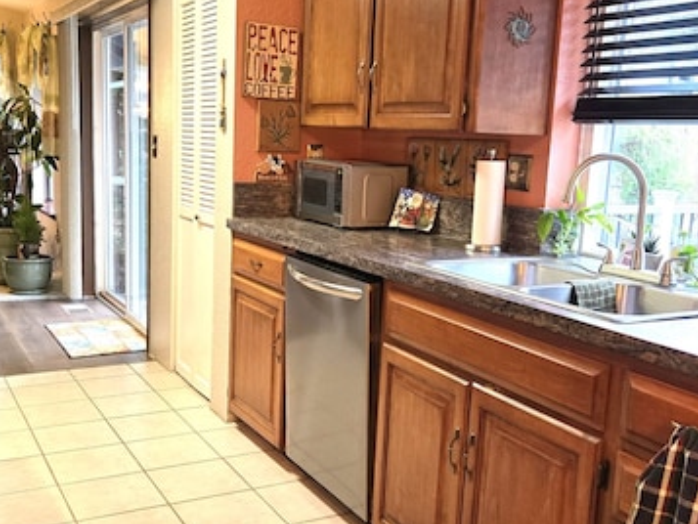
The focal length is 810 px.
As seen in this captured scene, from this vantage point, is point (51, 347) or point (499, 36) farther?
point (51, 347)

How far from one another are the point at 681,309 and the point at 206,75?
8.09 feet

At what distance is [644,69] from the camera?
98.4 inches

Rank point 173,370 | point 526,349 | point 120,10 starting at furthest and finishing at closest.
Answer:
point 120,10, point 173,370, point 526,349

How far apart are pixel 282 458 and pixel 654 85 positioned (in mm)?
1984

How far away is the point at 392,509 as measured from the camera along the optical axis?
251cm

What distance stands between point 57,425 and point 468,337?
2257mm

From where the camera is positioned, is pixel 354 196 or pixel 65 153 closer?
pixel 354 196

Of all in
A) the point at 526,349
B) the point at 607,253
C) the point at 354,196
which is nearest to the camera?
the point at 526,349

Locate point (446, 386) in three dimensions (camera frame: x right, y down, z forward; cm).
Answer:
(27, 34, 221)

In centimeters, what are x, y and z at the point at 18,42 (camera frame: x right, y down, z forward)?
(-312, -207, 762)

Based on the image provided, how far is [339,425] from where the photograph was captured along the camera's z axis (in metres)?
2.76

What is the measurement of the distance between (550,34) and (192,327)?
2311 mm

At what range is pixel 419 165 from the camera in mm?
3403

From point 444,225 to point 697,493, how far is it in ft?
6.09

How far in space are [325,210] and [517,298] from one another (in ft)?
5.17

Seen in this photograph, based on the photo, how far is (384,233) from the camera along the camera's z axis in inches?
128

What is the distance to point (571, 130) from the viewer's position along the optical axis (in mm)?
2796

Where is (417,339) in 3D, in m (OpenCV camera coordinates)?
(0.20, 0.22, 2.34)

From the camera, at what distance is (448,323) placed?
86.3 inches

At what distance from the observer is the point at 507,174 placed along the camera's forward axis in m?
2.93

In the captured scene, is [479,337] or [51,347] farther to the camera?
[51,347]

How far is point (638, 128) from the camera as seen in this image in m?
2.63
